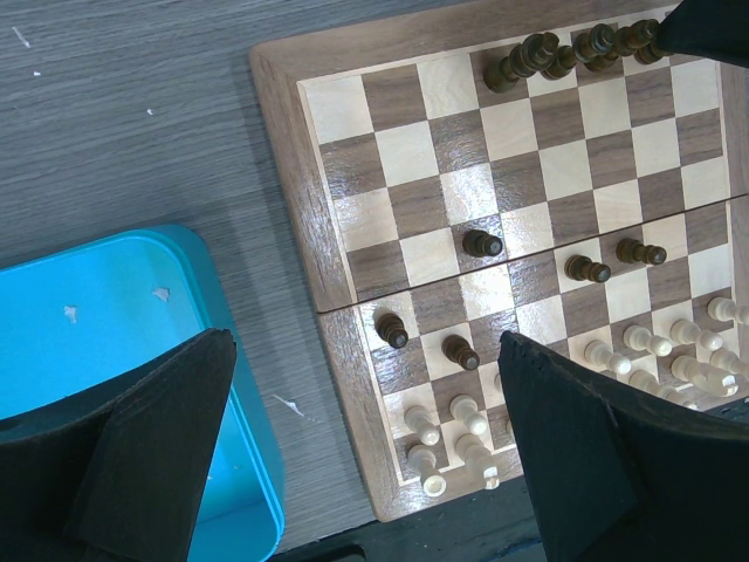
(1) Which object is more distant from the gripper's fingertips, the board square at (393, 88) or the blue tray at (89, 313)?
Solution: blue tray
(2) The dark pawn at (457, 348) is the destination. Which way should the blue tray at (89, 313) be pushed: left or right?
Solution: right
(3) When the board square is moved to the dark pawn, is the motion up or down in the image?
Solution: down
